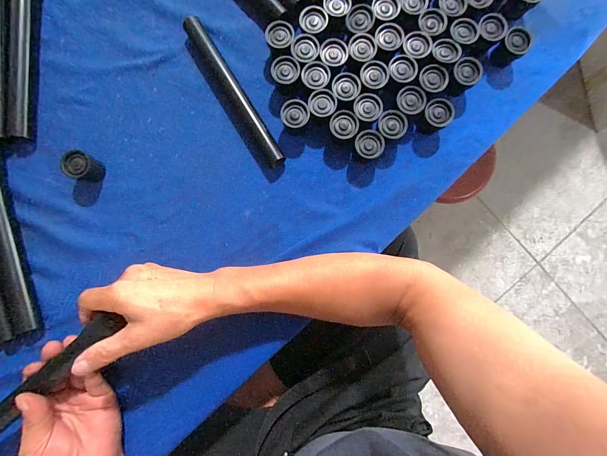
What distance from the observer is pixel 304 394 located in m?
0.434

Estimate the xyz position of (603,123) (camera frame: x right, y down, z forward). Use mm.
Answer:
(1041, -362, 970)

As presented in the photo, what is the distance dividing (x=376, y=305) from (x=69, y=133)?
0.443m

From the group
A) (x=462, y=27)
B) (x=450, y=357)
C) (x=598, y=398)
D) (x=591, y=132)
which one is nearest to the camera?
(x=598, y=398)

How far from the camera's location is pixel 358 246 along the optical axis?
0.360 m

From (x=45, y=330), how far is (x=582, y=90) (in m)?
1.606

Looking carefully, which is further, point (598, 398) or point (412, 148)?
point (412, 148)

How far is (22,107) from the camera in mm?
364

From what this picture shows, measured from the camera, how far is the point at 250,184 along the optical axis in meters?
0.371

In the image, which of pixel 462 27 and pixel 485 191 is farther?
pixel 485 191

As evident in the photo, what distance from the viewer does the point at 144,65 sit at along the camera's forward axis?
380 mm

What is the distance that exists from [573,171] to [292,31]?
1.204 metres

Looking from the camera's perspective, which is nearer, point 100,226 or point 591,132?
point 100,226

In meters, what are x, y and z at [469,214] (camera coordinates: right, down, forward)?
(0.612, -0.051, 1.030)

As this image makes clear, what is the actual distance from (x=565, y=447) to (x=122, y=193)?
46.7 cm

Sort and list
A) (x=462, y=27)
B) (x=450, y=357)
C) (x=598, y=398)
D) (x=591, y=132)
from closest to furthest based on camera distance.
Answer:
(x=598, y=398) < (x=450, y=357) < (x=462, y=27) < (x=591, y=132)

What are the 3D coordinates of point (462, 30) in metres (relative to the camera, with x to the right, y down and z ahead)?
(0.196, -0.244, 0.345)

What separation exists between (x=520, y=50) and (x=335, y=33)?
226 mm

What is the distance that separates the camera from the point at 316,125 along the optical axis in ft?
1.211

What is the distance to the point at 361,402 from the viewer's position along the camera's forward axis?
419 mm

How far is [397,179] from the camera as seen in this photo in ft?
1.206

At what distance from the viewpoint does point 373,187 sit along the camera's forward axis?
0.367 metres

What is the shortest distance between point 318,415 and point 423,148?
0.409 metres
